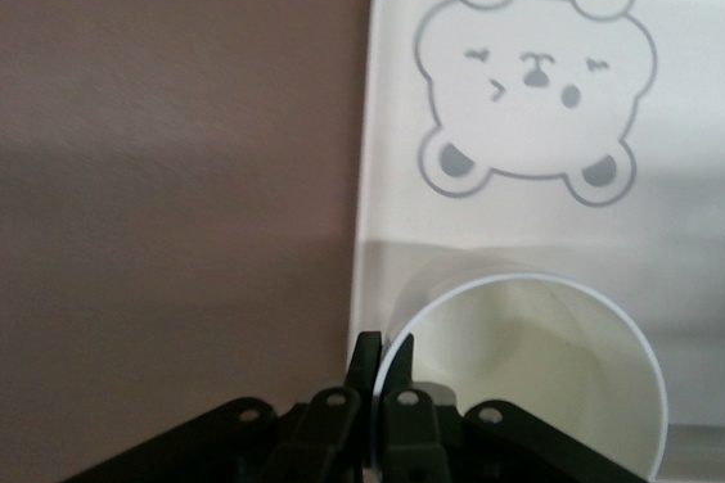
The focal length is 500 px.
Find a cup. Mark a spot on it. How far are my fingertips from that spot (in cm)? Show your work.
Where the fingertips would meet: at (384, 380), depth ≈ 16.4 cm
Cup: at (507, 330), depth ≈ 22.1 cm
Ahead = object depth - fingertip depth = 22.1 - 16.4 = 5.7 cm
Right of the fingertips ≈ 5.1 cm
Down from the fingertips ≈ 0.0 cm
Distance = √(ahead² + right² + down²) = √(5.7² + 5.1² + 0.0²) = 7.6 cm
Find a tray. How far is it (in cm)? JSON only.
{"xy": [598, 114], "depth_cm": 21.2}
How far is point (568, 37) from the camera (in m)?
0.209
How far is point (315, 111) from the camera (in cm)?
20.8
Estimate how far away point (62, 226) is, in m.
0.206
